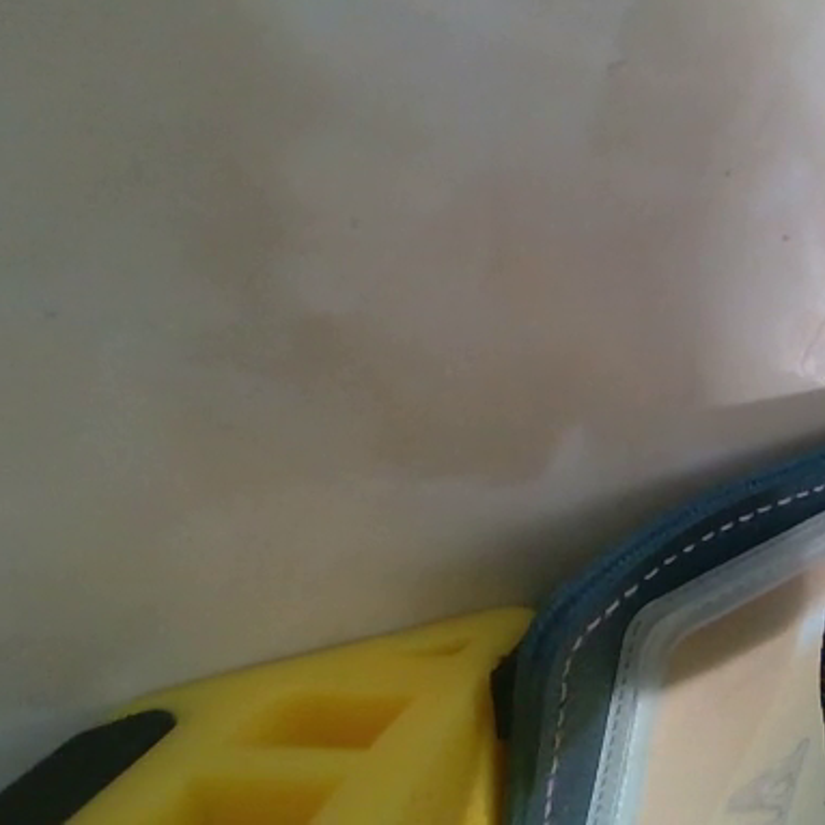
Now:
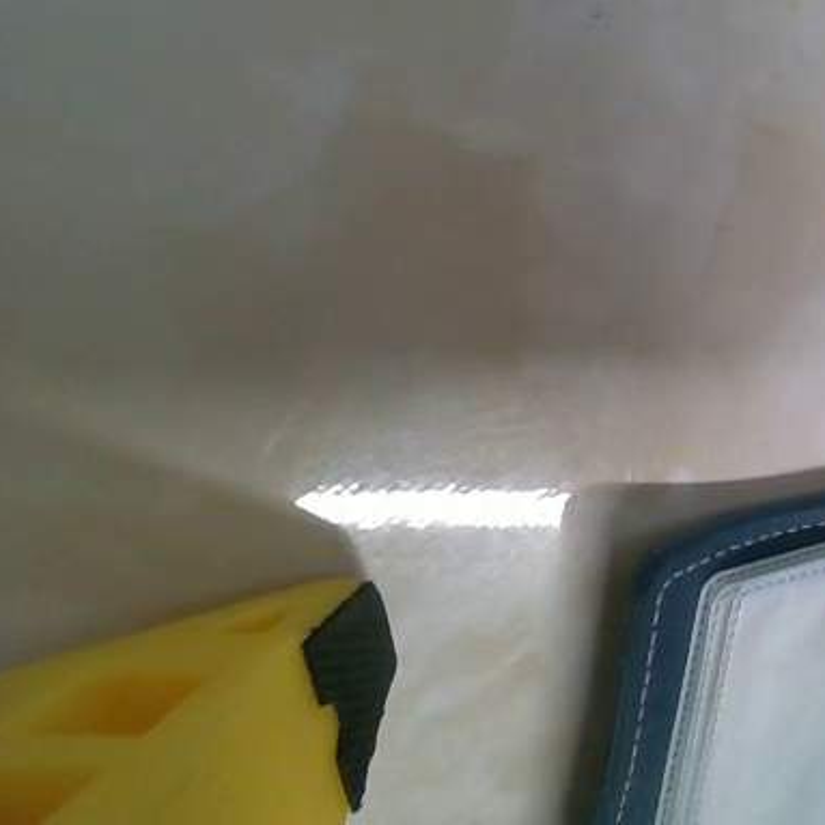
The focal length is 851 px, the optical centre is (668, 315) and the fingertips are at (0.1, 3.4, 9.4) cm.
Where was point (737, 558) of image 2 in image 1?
[676, 575]
